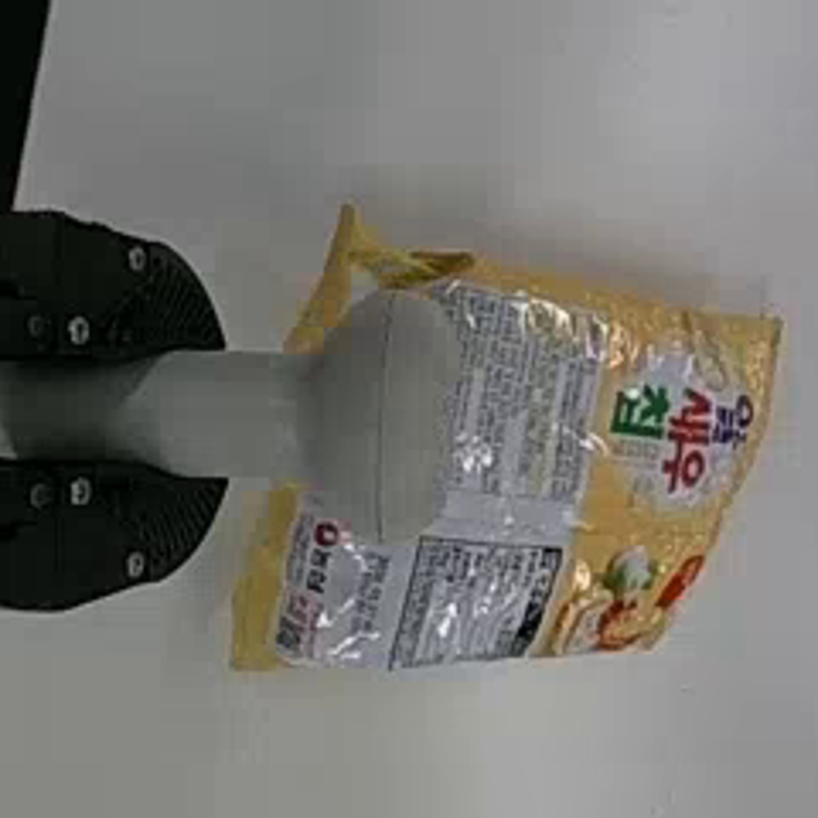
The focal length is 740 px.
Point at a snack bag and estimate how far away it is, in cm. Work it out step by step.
Pixel: (615, 390)
Edge pixels: (454, 659), (554, 277)
Size in pixels = sqrt((554 - 454)^2 + (659 - 277)^2) = 395 px
True size: about 15.8 cm
Distance = focal length * true size / size in pixels = 740 * 15.8 / 395 = 29.6 cm
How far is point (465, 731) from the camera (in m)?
0.381
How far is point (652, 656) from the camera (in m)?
0.426
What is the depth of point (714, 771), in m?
0.470
